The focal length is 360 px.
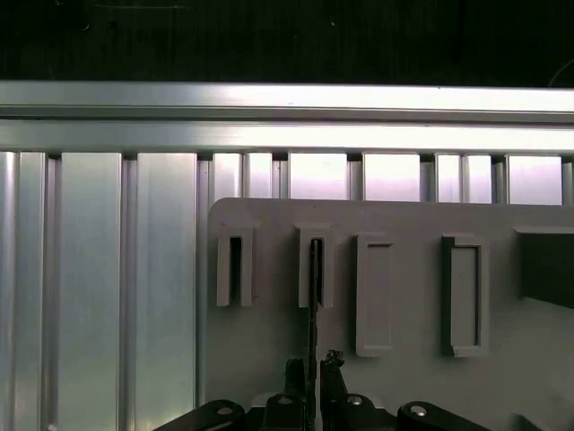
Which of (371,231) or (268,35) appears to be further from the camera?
(268,35)

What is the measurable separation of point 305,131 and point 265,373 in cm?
12.7

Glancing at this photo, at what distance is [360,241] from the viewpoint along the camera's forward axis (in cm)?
17.1

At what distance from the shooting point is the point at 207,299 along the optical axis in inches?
7.11

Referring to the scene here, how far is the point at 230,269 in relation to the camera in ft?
0.516

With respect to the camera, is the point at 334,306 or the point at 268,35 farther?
the point at 268,35

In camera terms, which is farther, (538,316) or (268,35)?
(268,35)

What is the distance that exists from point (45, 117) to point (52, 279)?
8.5 cm

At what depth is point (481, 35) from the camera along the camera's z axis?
3.280 ft

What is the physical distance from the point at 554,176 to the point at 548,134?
2.4 cm

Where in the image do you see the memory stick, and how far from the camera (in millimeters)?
(315,269), 153 millimeters

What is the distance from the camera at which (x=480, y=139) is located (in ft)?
0.631

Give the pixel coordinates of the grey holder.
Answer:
[260, 341]

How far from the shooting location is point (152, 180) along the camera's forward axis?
0.185 meters

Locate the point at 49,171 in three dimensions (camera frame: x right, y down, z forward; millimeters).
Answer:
(-124, -26, 185)

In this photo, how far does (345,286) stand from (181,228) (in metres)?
0.090

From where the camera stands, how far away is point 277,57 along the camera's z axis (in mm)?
976

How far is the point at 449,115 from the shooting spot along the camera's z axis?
7.55 inches

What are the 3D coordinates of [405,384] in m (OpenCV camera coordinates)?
(0.062, 0.084, 0.181)
